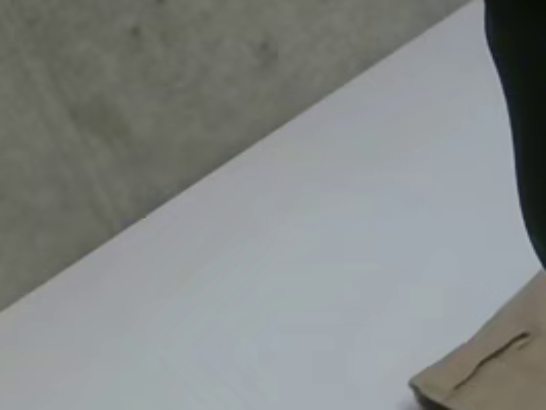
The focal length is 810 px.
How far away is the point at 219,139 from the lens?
77.6cm

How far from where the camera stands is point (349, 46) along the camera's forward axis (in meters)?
0.840

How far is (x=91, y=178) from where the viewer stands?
713mm

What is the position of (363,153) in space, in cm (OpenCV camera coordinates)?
(7.1, -4.2, 67.2)

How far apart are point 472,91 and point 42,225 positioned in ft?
1.248

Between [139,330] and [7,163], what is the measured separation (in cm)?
21.2

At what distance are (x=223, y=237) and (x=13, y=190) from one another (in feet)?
0.630

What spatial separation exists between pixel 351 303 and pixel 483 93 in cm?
26.4

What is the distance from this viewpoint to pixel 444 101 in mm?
697

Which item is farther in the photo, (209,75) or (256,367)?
(209,75)

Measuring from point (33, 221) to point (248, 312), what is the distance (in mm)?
258

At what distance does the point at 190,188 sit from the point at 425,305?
13.54 inches

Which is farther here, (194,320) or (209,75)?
(209,75)

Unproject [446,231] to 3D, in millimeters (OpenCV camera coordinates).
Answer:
(105, 16, 523)

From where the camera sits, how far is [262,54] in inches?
31.02

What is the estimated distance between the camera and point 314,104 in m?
0.826

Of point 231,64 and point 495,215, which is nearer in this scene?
point 495,215

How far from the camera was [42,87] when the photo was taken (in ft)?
2.214

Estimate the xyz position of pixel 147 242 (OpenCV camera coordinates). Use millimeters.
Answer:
(-109, 32, 693)

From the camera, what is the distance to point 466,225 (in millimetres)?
519

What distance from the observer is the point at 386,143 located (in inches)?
26.32
